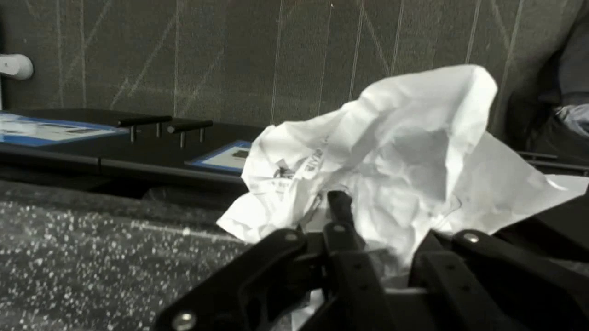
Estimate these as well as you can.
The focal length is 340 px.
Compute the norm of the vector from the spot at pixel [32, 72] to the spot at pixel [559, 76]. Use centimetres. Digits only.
152.4
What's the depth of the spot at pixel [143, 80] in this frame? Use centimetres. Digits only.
106.0
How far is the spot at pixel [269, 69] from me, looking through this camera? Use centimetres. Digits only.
100.8
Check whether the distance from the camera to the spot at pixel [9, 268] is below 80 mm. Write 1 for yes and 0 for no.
0
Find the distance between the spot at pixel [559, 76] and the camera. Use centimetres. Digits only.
81.7
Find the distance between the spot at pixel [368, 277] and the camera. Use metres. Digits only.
0.091
